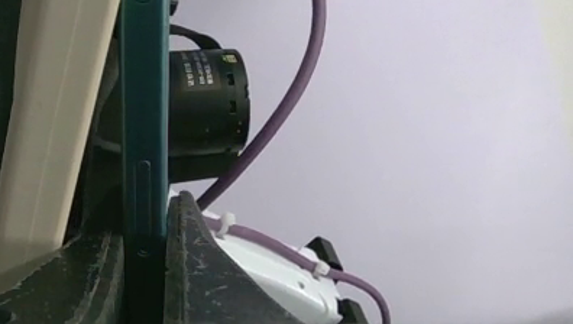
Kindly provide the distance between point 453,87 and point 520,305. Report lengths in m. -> 0.335 metres
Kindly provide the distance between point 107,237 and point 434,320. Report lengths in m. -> 0.901 metres
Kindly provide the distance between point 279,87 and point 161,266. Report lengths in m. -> 0.758 metres
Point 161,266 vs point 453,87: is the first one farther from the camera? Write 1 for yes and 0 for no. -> 0
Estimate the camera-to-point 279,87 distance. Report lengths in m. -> 0.842 metres
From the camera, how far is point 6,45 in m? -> 0.183 metres
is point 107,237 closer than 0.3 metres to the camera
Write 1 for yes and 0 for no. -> 1
